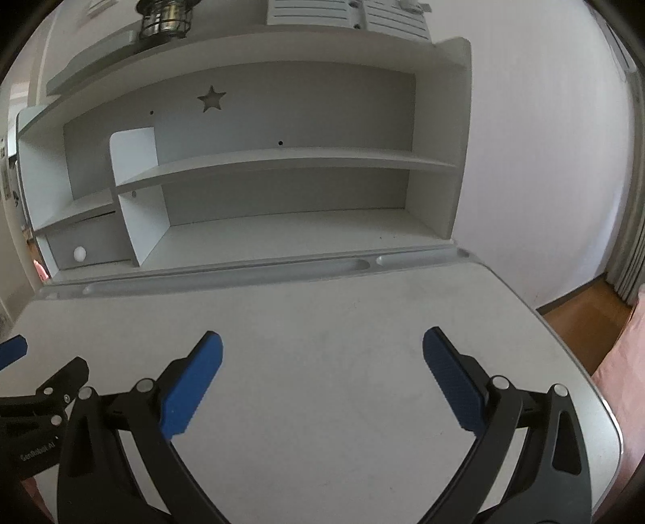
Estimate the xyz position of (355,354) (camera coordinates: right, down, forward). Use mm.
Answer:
(27, 72, 191)

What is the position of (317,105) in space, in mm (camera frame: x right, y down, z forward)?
(-8, -271, 352)

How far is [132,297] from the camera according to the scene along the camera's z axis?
0.769ft

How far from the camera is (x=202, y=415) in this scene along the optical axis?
0.135 metres

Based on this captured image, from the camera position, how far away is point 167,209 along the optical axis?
389 mm

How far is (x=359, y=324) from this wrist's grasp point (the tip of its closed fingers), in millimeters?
98

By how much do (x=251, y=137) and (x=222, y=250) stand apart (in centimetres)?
19.6

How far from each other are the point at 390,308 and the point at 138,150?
0.414 meters

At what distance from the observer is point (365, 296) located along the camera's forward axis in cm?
25.4

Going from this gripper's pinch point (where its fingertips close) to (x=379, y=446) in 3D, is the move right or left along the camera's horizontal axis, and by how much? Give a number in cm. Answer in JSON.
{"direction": "right", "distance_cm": 3.6}

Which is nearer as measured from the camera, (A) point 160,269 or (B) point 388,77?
(A) point 160,269

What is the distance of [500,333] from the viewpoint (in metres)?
0.198

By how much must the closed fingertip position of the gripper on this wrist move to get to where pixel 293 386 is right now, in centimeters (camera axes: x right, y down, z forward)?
(-2.2, 5.2, 3.5)

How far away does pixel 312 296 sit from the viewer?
253mm

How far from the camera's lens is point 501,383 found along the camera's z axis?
6.1 cm

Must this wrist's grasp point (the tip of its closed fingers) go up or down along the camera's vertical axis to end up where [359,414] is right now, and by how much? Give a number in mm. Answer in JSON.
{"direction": "down", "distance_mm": 65}

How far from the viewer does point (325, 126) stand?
375mm

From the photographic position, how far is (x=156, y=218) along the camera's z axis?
13.74 inches

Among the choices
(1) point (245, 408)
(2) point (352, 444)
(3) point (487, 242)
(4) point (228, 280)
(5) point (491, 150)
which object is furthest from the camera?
(3) point (487, 242)

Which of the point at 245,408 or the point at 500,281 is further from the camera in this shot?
the point at 500,281

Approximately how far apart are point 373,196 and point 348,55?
272mm

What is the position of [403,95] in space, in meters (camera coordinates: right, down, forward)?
(0.151, -0.315, 0.358)

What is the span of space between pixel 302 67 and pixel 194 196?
11.62 inches

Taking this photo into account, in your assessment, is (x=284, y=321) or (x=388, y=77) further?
(x=388, y=77)

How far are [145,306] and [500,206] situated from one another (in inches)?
33.39

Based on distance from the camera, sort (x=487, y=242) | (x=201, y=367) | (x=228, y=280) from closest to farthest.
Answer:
(x=201, y=367)
(x=228, y=280)
(x=487, y=242)

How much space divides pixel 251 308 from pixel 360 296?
0.366ft
